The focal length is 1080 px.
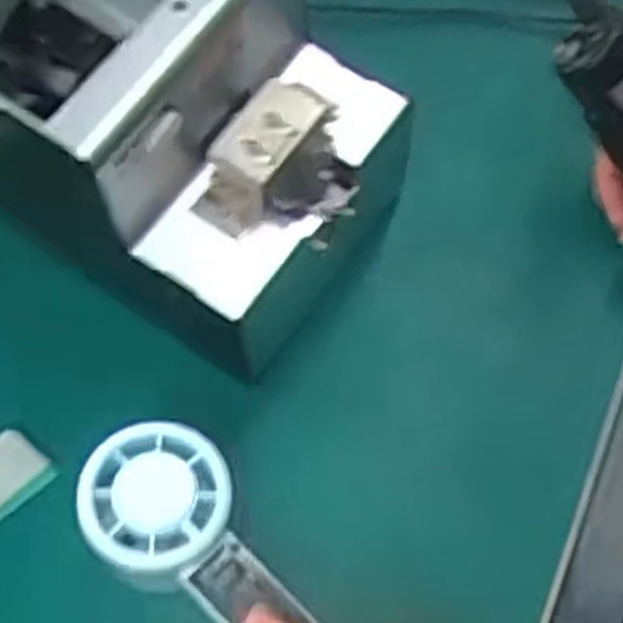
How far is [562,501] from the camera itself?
0.506 metres

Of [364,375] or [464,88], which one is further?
[464,88]

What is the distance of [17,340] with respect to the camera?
0.478 metres

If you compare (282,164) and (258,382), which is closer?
(282,164)

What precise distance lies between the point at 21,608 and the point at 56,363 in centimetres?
11.2

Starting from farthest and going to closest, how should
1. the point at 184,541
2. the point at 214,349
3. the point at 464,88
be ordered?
the point at 464,88, the point at 214,349, the point at 184,541

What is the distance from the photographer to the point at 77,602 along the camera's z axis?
48.7cm

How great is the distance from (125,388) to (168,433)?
0.067 meters

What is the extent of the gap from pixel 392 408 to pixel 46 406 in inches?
6.11

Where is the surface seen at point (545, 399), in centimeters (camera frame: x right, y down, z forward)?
(11.0, 4.1, 50.2)

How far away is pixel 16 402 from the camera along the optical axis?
0.474 m

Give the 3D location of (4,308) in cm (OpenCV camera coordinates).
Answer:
(-13.5, -0.1, 48.0)

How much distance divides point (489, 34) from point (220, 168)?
0.668ft

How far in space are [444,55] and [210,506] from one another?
271 millimetres

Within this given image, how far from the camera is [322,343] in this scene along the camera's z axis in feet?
1.599

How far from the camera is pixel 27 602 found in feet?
1.590

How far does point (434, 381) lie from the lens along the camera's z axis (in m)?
0.497

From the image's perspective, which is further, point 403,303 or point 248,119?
point 403,303

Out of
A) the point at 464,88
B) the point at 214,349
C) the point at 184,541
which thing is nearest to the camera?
the point at 184,541

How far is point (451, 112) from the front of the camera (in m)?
0.544

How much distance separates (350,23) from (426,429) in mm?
213

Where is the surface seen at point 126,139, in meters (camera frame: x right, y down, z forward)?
(-0.065, -0.061, 0.383)

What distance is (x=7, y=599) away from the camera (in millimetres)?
484
